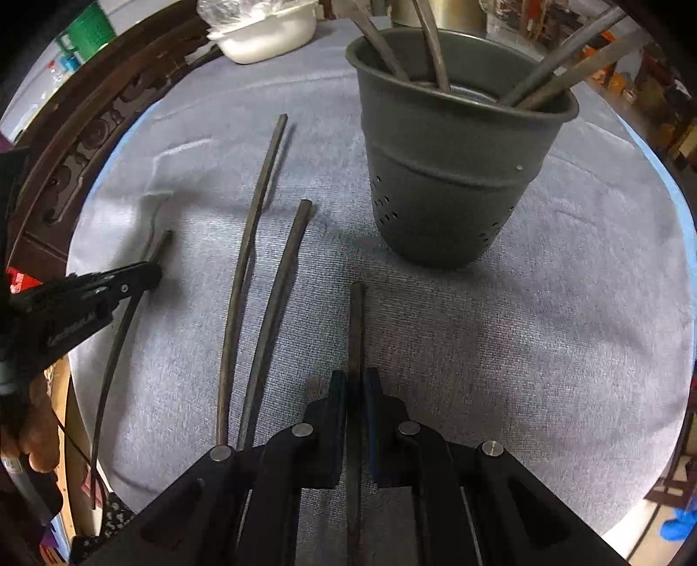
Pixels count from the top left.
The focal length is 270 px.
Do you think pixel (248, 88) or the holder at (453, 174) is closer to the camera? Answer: the holder at (453, 174)
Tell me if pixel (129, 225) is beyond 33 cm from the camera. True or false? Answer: false
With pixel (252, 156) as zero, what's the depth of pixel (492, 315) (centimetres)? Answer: about -5.4 cm
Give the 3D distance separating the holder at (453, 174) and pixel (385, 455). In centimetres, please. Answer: about 8.7 cm
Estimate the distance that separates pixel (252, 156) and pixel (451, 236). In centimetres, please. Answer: about 17.0 cm
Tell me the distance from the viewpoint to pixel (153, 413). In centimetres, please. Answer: about 13.3 cm
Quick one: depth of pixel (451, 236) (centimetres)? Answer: about 10.5 cm
